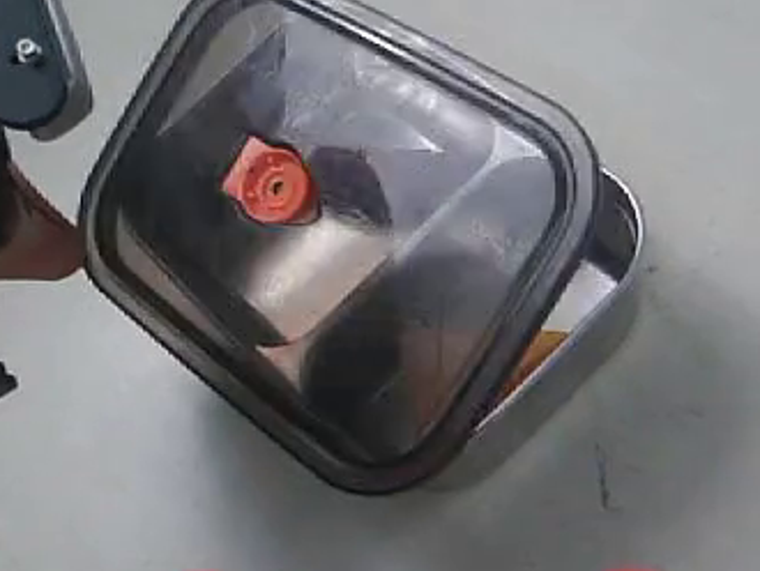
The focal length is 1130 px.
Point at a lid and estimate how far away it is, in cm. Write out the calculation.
Pixel: (342, 217)
Edges: (232, 400), (432, 39)
Span in pixels = √((432 − 232)² + (400 − 39)²) = 413 px
Physical span ≈ 16.7 cm
Distance = focal length × physical span ÷ span in pixels = 1130 × 16.7 ÷ 413 = 45.7 cm
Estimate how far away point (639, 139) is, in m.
0.516
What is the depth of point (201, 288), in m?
0.473
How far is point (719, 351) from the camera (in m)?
0.460
